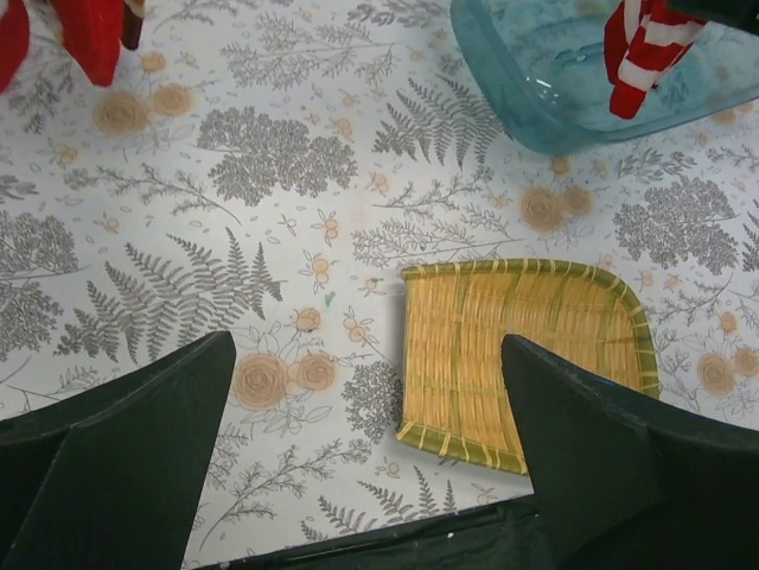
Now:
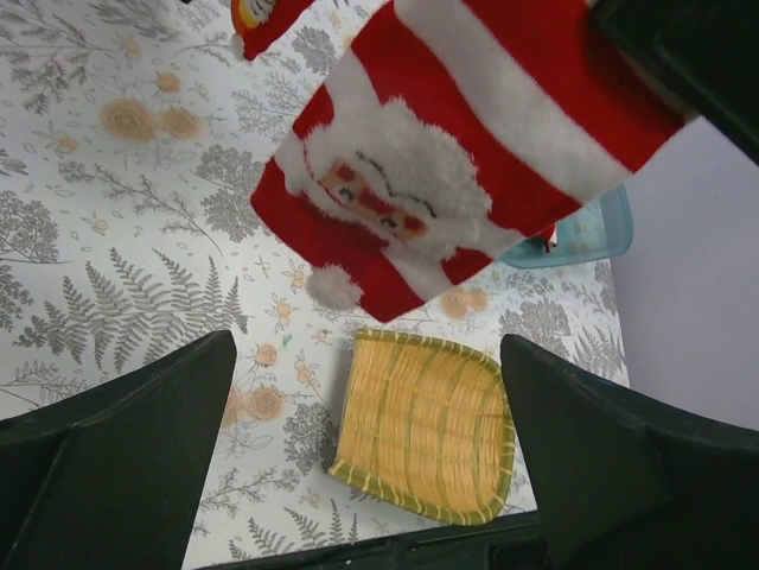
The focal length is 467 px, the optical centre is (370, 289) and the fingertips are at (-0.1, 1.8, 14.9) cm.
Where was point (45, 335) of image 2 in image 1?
[80, 340]
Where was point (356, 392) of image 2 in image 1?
[416, 341]
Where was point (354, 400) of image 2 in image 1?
[415, 352]
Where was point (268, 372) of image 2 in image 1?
[314, 337]
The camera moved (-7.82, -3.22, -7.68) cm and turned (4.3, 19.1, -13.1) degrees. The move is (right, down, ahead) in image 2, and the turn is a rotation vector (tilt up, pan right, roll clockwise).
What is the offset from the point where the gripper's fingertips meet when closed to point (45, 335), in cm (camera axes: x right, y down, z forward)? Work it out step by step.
In image 1: (80, 340)
Lens distortion: small
Corrected for the turn = (80, 340) rotated by (-4.3, -19.1, 13.1) degrees = (-219, 286)
Parallax in x = -219 - 45 = -264 px
Pixels from centre = -219 - 370 = -589 px
Depth = (focal length · move right - pixels from centre · move ahead) / parallax = (467 · (-7.82) - (-589) · (-7.68)) / (-264) = (-3651.94 - 4523.52) / (-264) = -8175.46 / (-264) = 31.0 cm
Right of the camera ≈ -21.9 cm
Down from the camera ≈ 3.1 cm
Offset = (right, down, depth) - fingertips = (-21.9, 3.1, 31.0) - (-0.1, 1.8, 14.9) = (-21.8, 1.3, 16.1) cm
Is that point where the fingertips would close? no
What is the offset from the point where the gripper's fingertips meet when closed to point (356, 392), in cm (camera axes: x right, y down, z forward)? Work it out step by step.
In image 1: (416, 341)
Lens distortion: small
Corrected for the turn = (416, 341) rotated by (-4.3, -19.1, 13.1) degrees = (241, 370)
Parallax in x = 241 - 356 = -115 px
Pixels from centre = 241 - 370 = -129 px
Depth = (focal length · move right - pixels from centre · move ahead) / parallax = (467 · (-7.82) - (-129) · (-7.68)) / (-115) = (-3651.94 - 990.72) / (-115) = -4642.66 / (-115) = 40.4 cm
Right of the camera = (x - centre x) · depth / focal length = (356 - 370) · 40.4 / 467 = -1.2 cm
Down from the camera = (y - centre y) · depth / focal length = (392 - 289) · 40.4 / 467 = 8.9 cm
Offset = (right, down, depth) - fingertips = (-1.2, 8.9, 40.4) - (-0.1, 1.8, 14.9) = (-1.1, 7.1, 25.5) cm
Is that point where the fingertips would close? no
